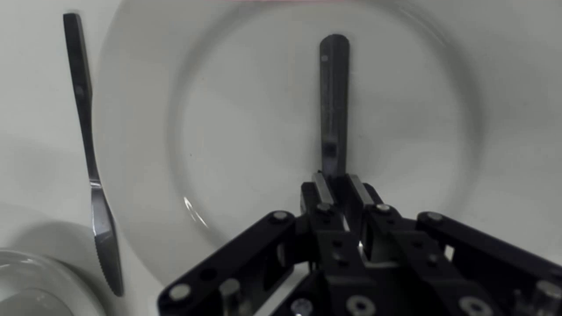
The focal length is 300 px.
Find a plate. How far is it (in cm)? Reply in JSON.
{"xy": [136, 131], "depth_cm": 19.3}
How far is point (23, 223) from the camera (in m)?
0.236
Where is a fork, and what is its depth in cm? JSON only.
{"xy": [334, 101], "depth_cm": 16.5}
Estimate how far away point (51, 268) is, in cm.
23.2
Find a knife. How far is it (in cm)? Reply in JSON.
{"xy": [82, 96], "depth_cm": 20.5}
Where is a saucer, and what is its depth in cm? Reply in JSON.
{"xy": [57, 283], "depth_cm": 23.4}
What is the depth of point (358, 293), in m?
0.073
